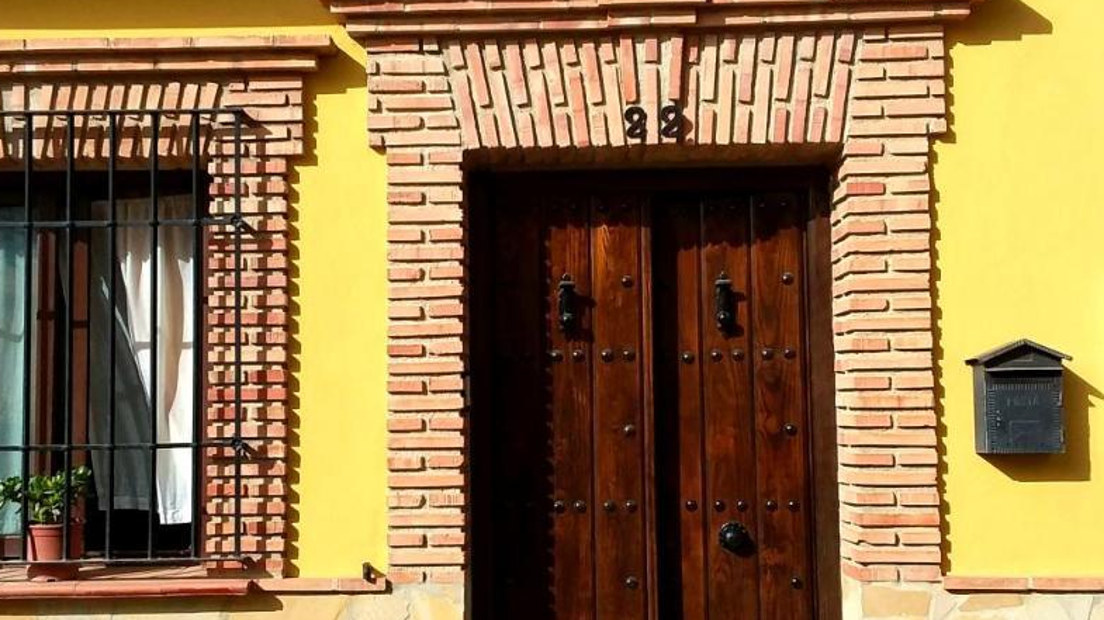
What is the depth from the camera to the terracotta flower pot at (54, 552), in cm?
363.7
